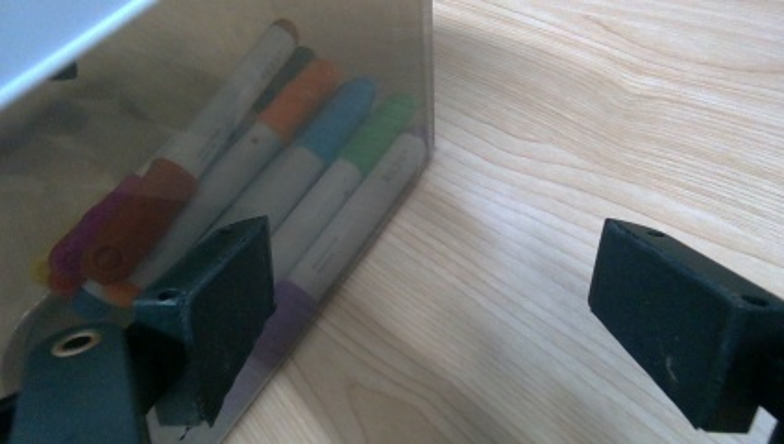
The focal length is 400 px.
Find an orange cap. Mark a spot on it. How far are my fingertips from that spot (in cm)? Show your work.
Where the fingertips would meet: at (423, 245), depth ~ 11.2 cm
Orange cap: at (309, 89), depth ~ 11.3 cm
Forward = object depth - fingertip depth = 11.3 - 11.2 = 0.1 cm
Right of the fingertips ~ -3.2 cm
Down from the fingertips ~ -4.4 cm
Straight-line distance = sqrt(forward**2 + right**2 + down**2) = sqrt(0.1**2 + (-3.2)**2 + (-4.4)**2) = 5.4 cm
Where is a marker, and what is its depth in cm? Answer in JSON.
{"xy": [370, 141], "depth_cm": 14.5}
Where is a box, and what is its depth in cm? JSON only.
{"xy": [202, 115], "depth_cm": 9.3}
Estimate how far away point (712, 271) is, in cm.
6.9
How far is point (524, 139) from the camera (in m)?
0.18
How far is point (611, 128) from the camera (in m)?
0.18
